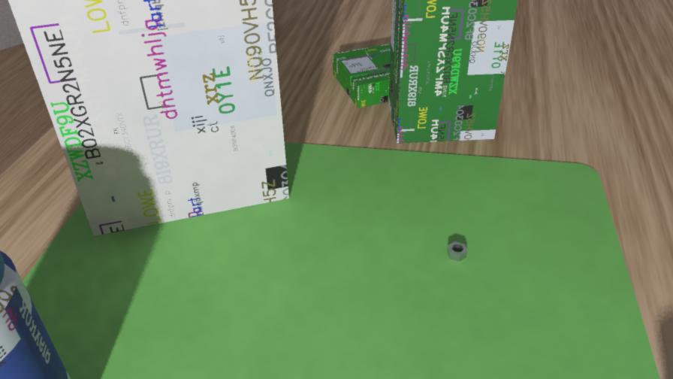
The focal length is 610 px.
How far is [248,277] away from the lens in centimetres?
44.1

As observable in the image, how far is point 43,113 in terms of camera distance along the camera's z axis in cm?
231.1

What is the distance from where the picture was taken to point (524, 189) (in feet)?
1.683

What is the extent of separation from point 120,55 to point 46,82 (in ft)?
0.164

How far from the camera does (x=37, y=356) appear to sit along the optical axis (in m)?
0.302

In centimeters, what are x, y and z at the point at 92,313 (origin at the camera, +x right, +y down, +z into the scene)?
(-16.7, 8.4, 41.7)

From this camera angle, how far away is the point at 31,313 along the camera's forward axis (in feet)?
0.987

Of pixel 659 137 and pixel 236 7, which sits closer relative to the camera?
pixel 236 7

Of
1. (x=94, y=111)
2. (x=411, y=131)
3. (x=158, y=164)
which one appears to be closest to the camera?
(x=94, y=111)

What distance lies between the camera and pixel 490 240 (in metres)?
0.466

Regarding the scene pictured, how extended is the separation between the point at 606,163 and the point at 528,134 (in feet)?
0.246

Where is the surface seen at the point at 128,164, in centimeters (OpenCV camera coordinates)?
(-15.3, -1.8, 44.7)

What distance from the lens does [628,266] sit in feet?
1.456

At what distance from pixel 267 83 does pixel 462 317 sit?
0.212 metres

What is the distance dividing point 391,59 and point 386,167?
112 mm

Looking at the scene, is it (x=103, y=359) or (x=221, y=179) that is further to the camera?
(x=221, y=179)

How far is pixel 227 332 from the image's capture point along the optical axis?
0.402m
